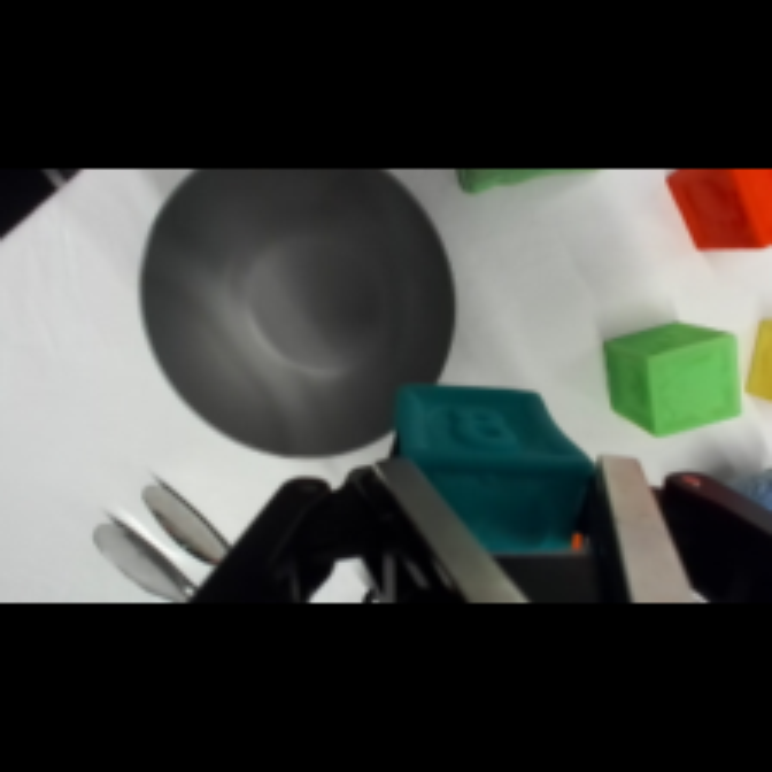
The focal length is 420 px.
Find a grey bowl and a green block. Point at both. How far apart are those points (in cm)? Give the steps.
Grey bowl: pixel (291, 308), depth: about 29.0 cm
Green block: pixel (670, 380), depth: about 26.6 cm
Difference across the image: about 25.3 cm
Depth difference = 29.0 - 26.6 = 2.4 cm
Distance = sqrt(difference across the image^2 + depth difference^2) = sqrt(25.3^2 + 2.4^2) = 25.4 cm
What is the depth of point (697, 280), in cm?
29.7
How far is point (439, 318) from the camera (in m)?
0.25
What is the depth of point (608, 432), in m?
0.33
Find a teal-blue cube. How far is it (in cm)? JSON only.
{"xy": [501, 460], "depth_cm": 11.5}
